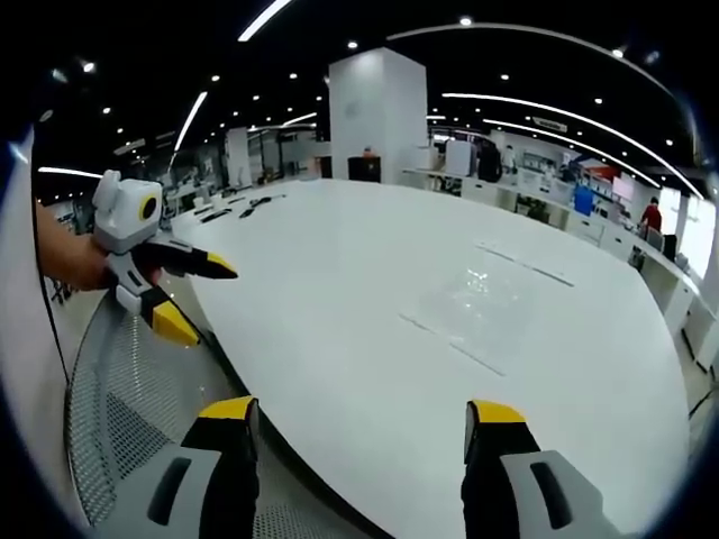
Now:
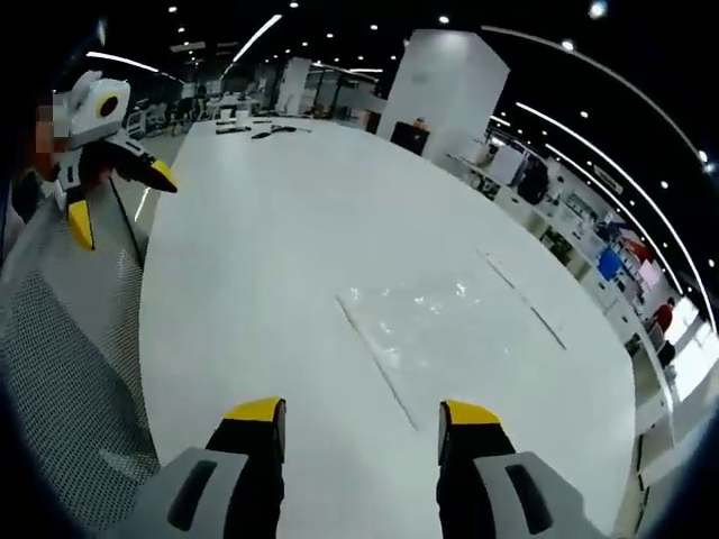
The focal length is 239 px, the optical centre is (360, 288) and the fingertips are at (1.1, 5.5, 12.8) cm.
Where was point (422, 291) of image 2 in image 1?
[453, 288]
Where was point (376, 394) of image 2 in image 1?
[465, 364]
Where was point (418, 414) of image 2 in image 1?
[500, 365]
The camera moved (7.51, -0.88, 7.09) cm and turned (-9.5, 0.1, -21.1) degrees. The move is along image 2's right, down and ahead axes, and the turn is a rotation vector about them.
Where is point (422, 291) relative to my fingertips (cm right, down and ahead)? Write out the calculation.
Same point in image 1: (453, 288)
Lens distortion: too large to triangulate
Depth by eye ~ 31.7 cm
Right of the camera ~ 8.5 cm
Down from the camera ~ 0.5 cm
From the fingertips = (right, down, depth) - fingertips = (8.5, 0.5, 31.7) - (1.1, 5.5, 12.8) = (7.4, -5.0, 18.9) cm
Between the fingers? no
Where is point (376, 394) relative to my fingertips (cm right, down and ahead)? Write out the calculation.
Same point in image 1: (465, 364)
Lens distortion: too large to triangulate
Depth by eye ~ 19.7 cm
Right of the camera ~ 1.4 cm
Down from the camera ~ 9.5 cm
From the fingertips = (right, down, depth) - fingertips = (1.4, 9.5, 19.7) - (1.1, 5.5, 12.8) = (0.3, 4.0, 6.9) cm
Between the fingers? no
